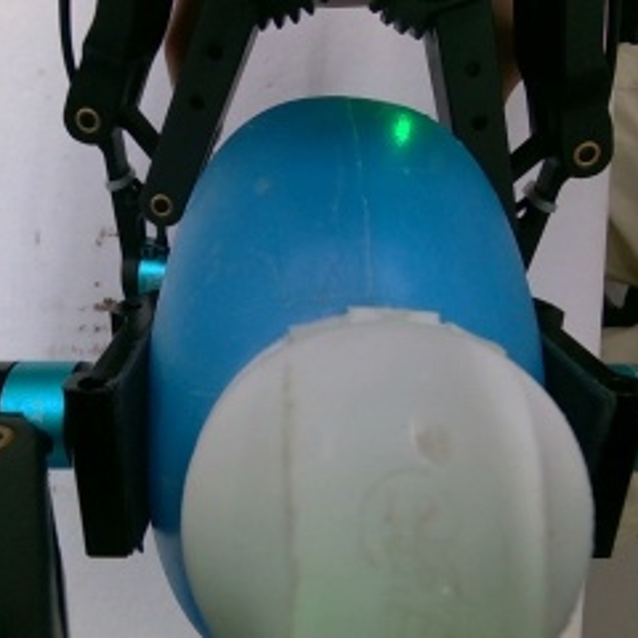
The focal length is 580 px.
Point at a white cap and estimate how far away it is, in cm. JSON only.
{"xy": [386, 517], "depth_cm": 5.3}
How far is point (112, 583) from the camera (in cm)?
27.4
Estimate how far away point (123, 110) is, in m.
0.118
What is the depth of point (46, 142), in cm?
27.2
